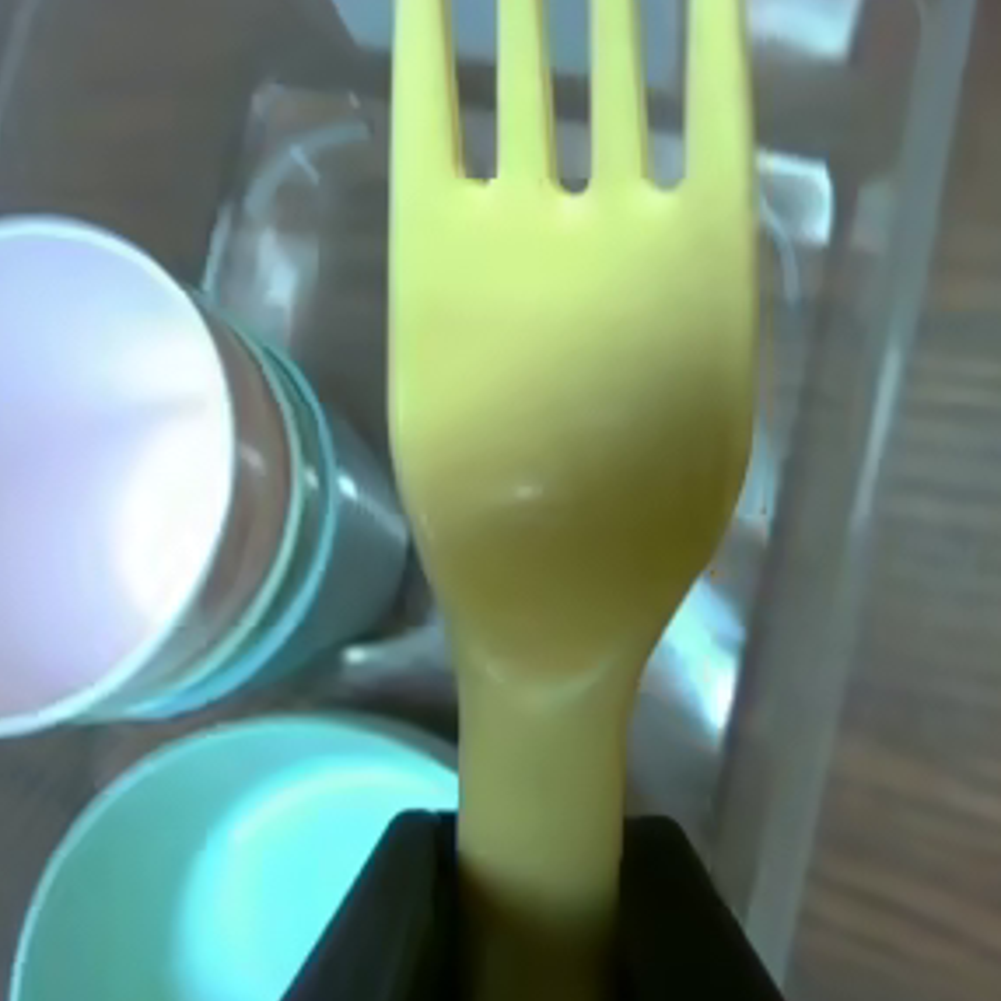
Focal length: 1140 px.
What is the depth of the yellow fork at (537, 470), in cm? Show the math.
Physical size ≈ 2.6 cm
Endpoints: (400, 470), (743, 470)
Size in pixels = 743 - 400 = 343 px
Distance from the camera = focal length * physical size / size in pixels = 1140 * 2.6 / 343 = 8.6 cm
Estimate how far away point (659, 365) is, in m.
0.082
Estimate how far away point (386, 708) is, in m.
0.282
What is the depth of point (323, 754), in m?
0.252
